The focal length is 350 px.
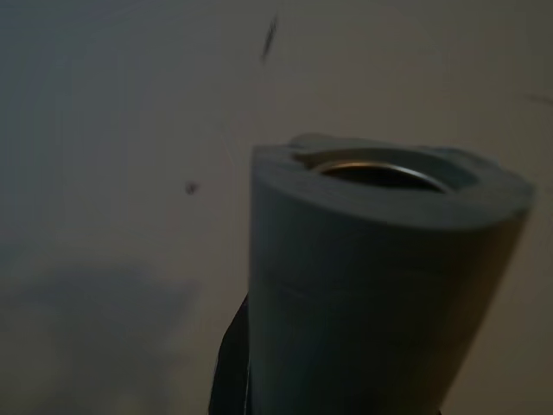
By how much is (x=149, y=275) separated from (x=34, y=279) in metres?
0.101

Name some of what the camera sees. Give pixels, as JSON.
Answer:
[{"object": "handle", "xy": [371, 276]}]

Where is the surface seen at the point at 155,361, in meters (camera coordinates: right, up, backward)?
(-0.107, -0.140, -0.308)

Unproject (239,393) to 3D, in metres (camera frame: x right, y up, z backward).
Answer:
(-0.007, -0.034, -0.063)

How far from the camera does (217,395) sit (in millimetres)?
63

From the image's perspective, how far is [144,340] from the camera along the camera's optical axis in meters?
0.298

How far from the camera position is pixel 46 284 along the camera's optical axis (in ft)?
0.935

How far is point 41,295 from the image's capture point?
0.292 metres

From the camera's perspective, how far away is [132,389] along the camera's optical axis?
1.087ft

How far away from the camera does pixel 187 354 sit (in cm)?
29.8

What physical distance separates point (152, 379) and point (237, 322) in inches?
11.89

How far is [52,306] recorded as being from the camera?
296mm

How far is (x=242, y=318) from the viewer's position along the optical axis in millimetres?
71
